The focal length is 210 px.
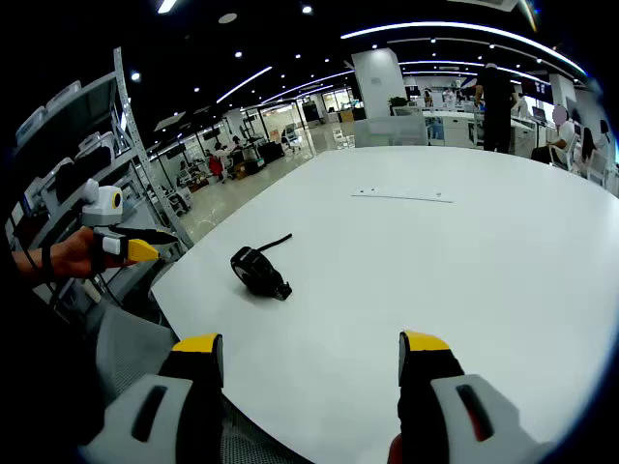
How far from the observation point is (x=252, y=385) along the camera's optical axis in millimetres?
224

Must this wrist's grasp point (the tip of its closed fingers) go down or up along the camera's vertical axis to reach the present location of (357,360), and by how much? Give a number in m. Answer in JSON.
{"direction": "down", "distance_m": 0.094}

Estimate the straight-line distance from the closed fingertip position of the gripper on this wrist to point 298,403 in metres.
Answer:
0.159

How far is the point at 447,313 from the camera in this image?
231 millimetres

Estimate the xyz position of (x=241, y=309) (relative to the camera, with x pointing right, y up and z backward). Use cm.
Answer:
(-13.4, -13.3, -34.9)

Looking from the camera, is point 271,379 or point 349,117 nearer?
point 271,379

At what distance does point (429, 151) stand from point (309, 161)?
64.1 centimetres

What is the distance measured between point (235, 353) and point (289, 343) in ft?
0.309

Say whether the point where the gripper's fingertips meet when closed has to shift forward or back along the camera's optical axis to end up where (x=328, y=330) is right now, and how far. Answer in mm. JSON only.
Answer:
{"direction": "forward", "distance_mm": 150}

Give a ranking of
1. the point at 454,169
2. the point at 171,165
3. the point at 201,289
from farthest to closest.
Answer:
the point at 171,165 > the point at 454,169 > the point at 201,289

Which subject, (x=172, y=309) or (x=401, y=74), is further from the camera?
(x=401, y=74)

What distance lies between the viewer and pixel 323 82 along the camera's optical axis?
4.781 meters

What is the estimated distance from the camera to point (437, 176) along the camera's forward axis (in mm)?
565

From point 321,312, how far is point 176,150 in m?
6.706

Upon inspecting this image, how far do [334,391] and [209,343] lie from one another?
171 mm

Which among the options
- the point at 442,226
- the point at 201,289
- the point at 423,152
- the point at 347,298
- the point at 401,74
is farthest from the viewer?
the point at 401,74

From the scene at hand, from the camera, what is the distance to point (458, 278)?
26.7 centimetres

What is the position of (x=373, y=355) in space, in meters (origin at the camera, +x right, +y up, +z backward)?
(0.078, -0.150, -0.225)

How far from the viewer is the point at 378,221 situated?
1.494 ft

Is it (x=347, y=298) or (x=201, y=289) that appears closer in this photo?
(x=347, y=298)

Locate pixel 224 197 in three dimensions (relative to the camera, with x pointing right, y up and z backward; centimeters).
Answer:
(-176.2, 82.0, -377.1)

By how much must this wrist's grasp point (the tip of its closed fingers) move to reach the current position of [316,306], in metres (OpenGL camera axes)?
(0.002, -0.047, -0.190)

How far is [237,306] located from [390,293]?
0.906ft

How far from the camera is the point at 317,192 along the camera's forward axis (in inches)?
26.91

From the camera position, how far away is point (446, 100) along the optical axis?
3.640 meters

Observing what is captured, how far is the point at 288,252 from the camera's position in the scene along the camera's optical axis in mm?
454

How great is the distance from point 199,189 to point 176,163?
1.178 m
